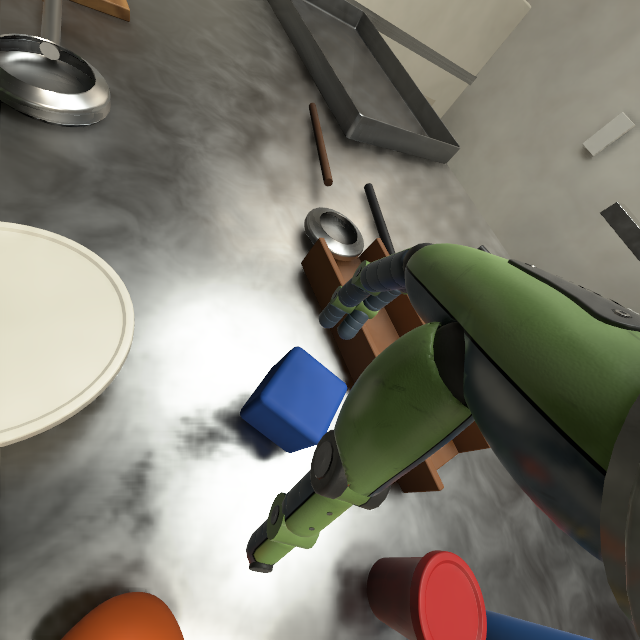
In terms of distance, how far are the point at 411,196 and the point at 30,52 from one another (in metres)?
0.579

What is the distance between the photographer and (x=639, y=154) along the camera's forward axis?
172.5 centimetres

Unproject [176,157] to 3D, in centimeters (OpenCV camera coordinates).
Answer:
(-17.1, -19.4, 37.3)

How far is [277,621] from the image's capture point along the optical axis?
0.718 feet

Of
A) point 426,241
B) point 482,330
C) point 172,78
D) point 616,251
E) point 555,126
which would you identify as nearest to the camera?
point 482,330

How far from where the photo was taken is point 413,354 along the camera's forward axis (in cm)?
8.0

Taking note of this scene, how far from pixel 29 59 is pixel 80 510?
0.442m

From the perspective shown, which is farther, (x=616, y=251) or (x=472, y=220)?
(x=616, y=251)

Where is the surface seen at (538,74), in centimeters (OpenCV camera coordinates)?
(141.1, -158.5, 201.9)

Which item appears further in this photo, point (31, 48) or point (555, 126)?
point (555, 126)

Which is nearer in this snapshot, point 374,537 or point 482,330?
point 482,330

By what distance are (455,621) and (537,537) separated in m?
0.245

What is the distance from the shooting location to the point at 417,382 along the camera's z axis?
0.255 ft

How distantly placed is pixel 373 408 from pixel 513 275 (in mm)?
49

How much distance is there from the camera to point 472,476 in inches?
14.51

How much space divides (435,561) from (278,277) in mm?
293

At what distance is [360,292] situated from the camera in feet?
0.611

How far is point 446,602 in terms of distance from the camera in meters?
0.211

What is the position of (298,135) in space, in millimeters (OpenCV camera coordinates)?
(-37, -314, 531)

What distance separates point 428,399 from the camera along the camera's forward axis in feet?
0.252

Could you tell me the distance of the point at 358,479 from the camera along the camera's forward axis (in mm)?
94

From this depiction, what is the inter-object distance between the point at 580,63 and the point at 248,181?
2561 millimetres

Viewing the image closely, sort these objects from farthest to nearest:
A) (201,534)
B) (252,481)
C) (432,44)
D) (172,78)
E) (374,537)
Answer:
1. (432,44)
2. (172,78)
3. (374,537)
4. (252,481)
5. (201,534)
